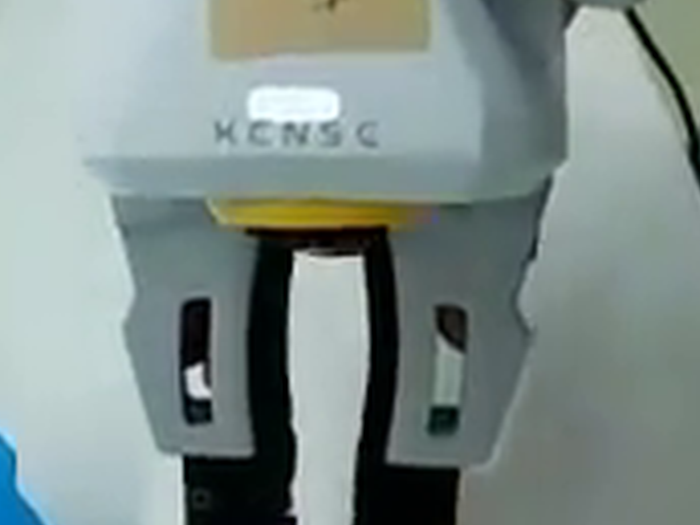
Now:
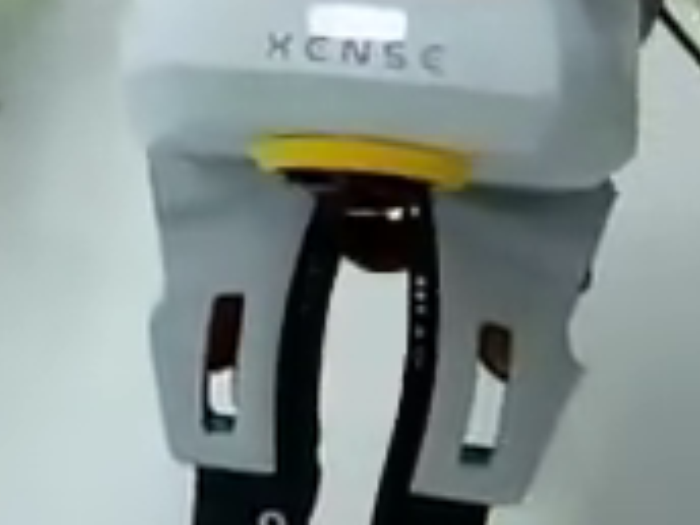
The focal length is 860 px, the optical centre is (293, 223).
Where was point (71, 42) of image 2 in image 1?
out of view
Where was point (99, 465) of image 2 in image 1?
out of view
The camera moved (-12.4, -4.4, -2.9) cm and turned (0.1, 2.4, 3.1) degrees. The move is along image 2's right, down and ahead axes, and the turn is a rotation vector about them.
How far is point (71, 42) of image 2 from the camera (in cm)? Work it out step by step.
Same point in image 1: out of view, so can't triangulate
Depth ≈ 59.4 cm
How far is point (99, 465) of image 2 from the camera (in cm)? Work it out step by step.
Same point in image 1: out of view, so can't triangulate
Depth ≈ 35.1 cm
